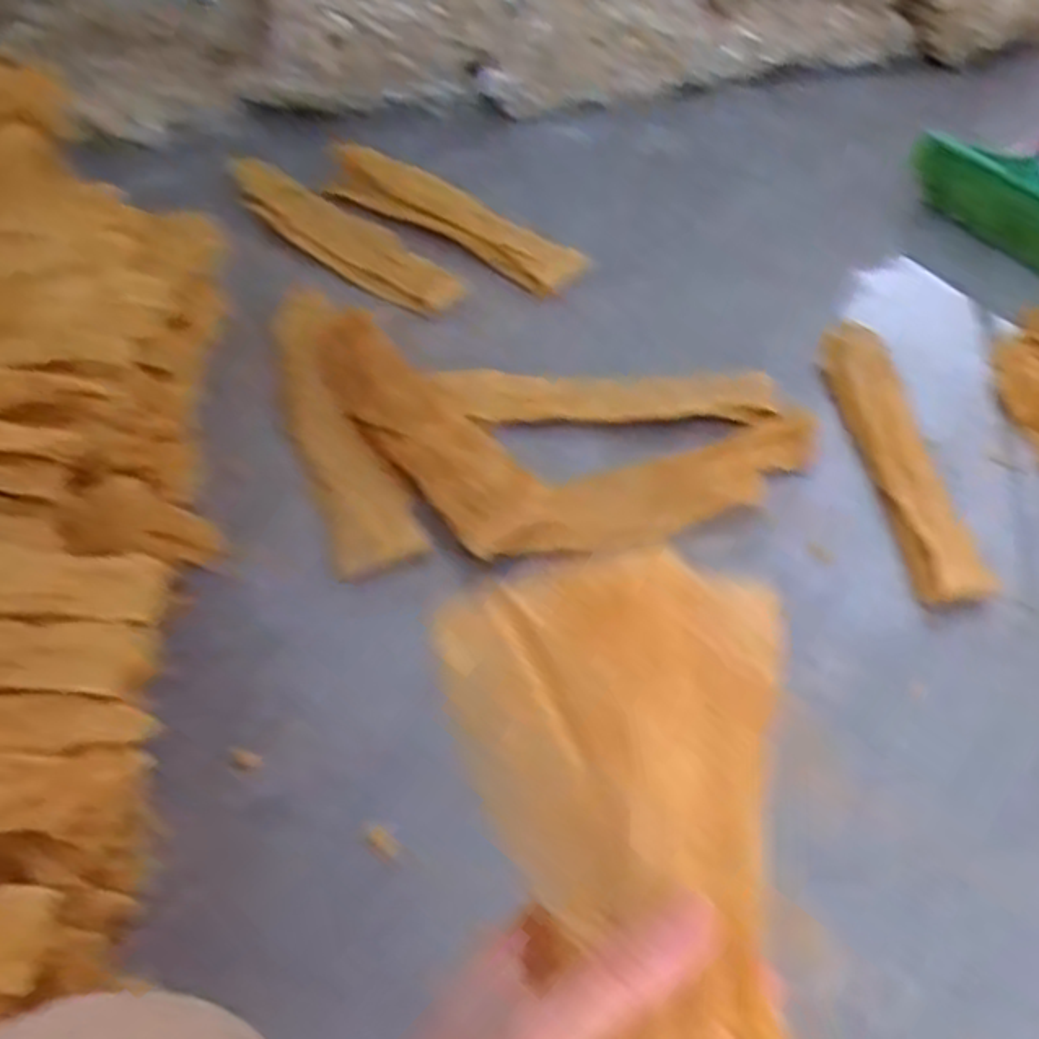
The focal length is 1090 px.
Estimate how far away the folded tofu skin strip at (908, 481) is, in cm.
106.2
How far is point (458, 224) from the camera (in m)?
1.19
